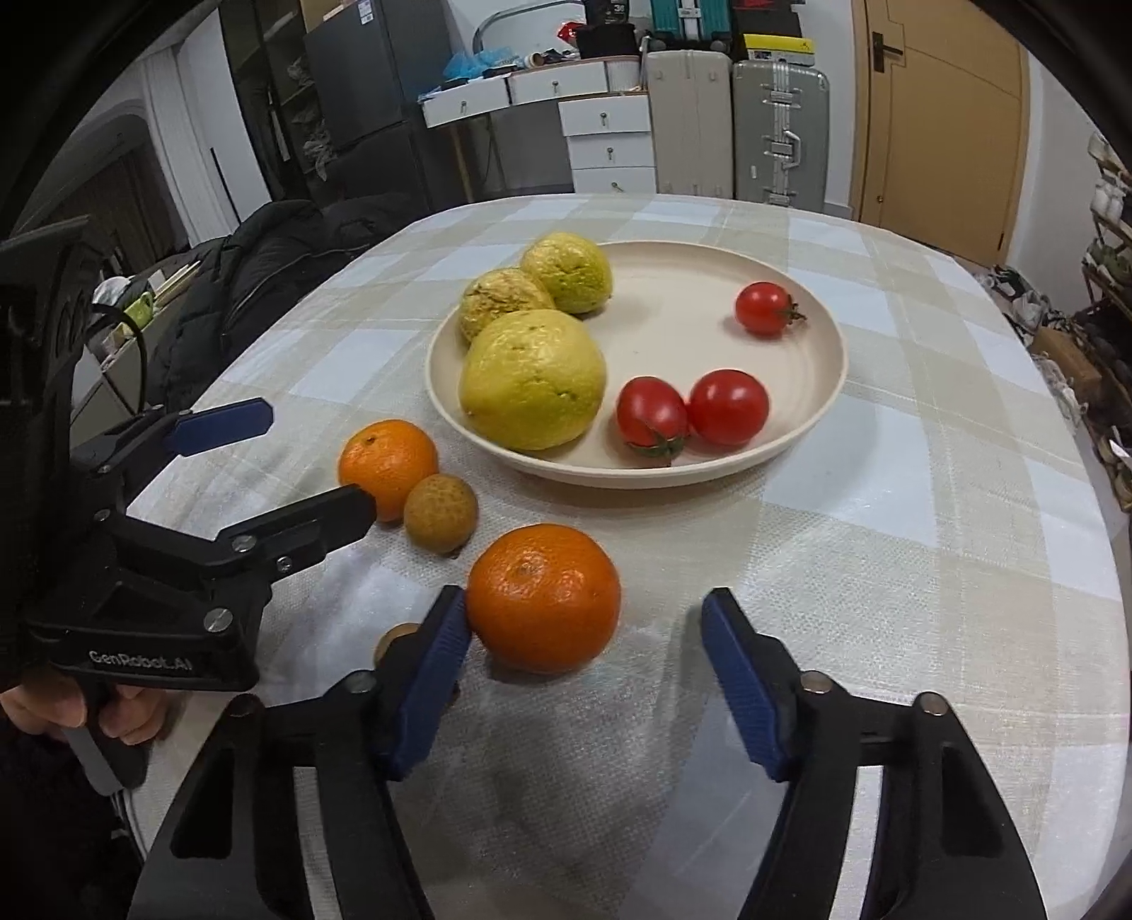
Q1. gripper aperture needed for the tomato @ (729,404)? Tell me briefly.
A1. The width across the tomato @ (729,404) works out to 3.0 cm.

Q2. What's the straight distance from the plate @ (666,324) over to the tomato @ (729,404)? Tell me briefly.
A2. The distance of the plate @ (666,324) from the tomato @ (729,404) is about 10.6 cm.

Q3. Find the depth of the plate. Tell me briefly.
A3. The plate lies at roughly 24.2 cm from the camera.

